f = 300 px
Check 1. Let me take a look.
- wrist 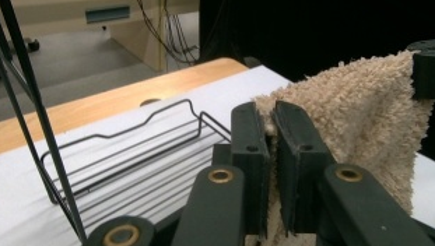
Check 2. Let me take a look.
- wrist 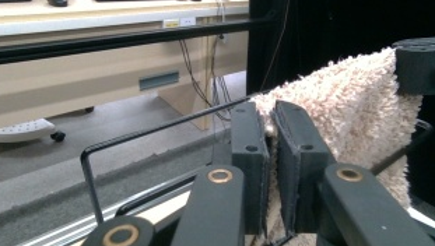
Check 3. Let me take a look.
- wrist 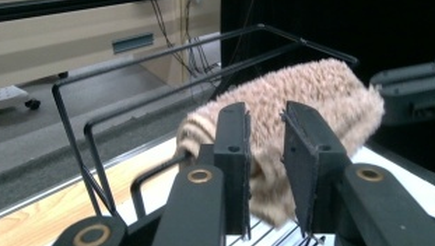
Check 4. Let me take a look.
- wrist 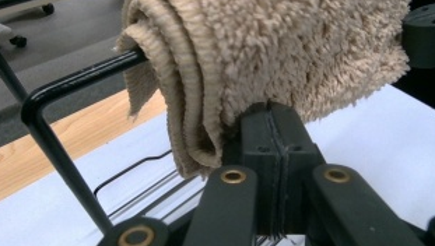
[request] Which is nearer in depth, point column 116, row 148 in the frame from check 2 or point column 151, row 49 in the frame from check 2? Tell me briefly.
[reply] Point column 151, row 49 in the frame from check 2, I think.
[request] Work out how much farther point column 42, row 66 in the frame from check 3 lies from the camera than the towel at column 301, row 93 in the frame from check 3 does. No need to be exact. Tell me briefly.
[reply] Roughly 43 inches.
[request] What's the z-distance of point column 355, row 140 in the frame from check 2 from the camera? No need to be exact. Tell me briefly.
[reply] The camera is 7 inches from point column 355, row 140 in the frame from check 2.
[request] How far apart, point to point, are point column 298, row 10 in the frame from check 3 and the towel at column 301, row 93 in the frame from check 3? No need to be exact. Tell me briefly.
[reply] approx 54 inches
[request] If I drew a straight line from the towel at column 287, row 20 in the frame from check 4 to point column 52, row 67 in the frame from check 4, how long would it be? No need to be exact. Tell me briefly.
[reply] ~61 inches
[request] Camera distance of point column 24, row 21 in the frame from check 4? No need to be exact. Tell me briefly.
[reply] Its depth is about 67 inches.
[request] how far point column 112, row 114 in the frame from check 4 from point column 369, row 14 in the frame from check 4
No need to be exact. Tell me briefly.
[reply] I'd say 15 inches.
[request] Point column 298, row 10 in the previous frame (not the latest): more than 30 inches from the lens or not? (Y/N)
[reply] Y
